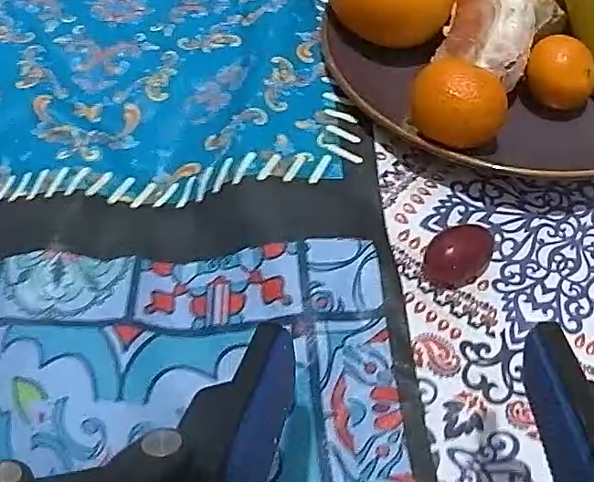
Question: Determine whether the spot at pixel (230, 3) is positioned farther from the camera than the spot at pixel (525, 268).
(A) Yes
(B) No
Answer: A

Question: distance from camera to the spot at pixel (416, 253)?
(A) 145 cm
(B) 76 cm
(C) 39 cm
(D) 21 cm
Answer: D

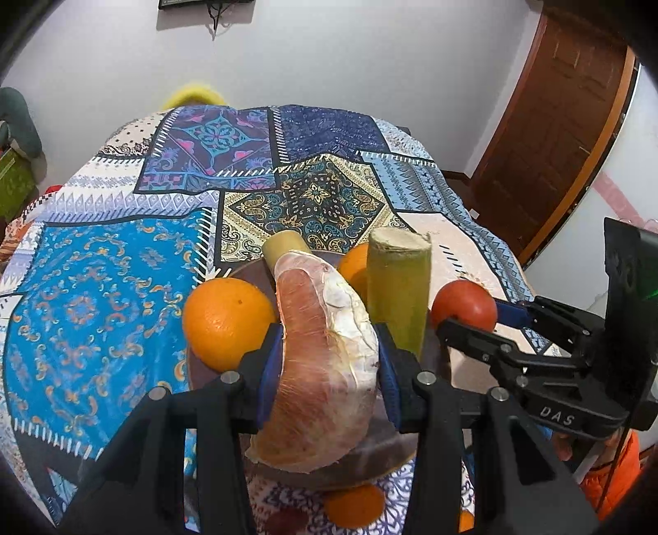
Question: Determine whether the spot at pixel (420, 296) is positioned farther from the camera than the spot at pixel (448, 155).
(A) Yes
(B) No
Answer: B

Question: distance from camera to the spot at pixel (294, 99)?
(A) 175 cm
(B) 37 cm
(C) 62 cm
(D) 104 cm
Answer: D

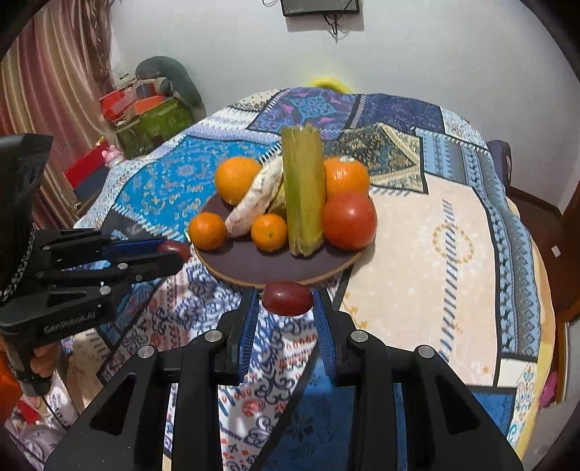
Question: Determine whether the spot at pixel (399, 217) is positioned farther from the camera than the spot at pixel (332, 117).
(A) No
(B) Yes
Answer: A

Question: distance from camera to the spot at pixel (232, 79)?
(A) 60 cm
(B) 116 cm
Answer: B

